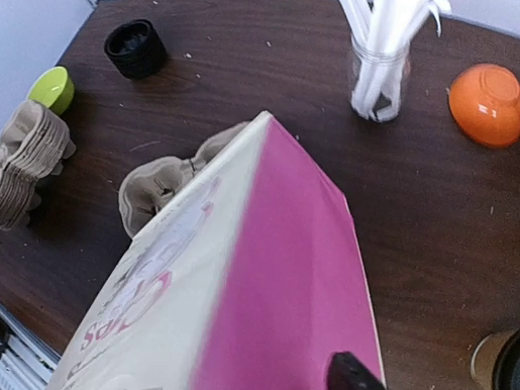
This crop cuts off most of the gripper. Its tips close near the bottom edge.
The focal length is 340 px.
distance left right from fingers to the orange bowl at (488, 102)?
right 30.1 centimetres
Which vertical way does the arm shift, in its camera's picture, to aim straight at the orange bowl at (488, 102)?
up
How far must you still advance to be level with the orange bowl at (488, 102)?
approx. 28.1 centimetres
